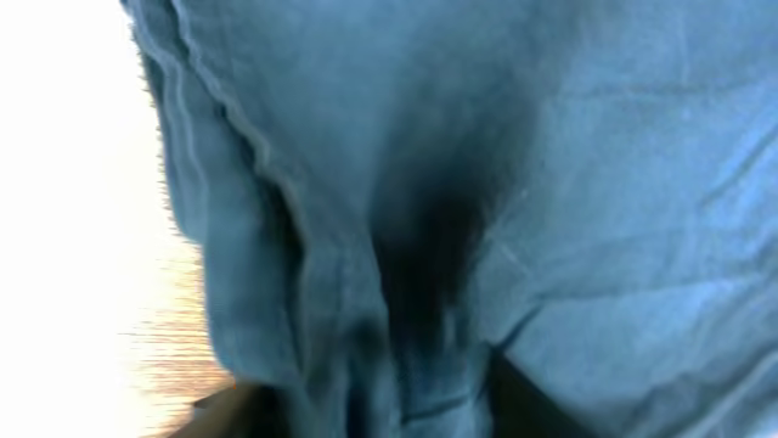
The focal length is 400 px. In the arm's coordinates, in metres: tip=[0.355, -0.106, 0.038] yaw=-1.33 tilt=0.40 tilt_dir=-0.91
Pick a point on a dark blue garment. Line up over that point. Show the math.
Dark blue garment: pixel (474, 170)
Spot straight below the gripper: (343, 287)
Error right in the image ≈ 0.047 m
Error up in the image ≈ 0.037 m
Image right, in the arm's axes = (cos(yaw), sin(yaw)) = (cos(-1.33), sin(-1.33)) = (0.238, -0.971)
Image up, in the arm's axes = (-sin(yaw), cos(yaw)) = (0.971, 0.238)
Move = error right × image right + error up × image up = 0.047 × (0.238, -0.971) + 0.037 × (0.971, 0.238) = (0.047, -0.037) m
Target = tip + move = (0.355, -0.106) + (0.047, -0.037) = (0.402, -0.143) m
Length of the move = √(0.047² + (-0.037)²) = 0.060 m
Lined up before moving (within 0.02 m)? 0.060 ≥ 0.02, so no
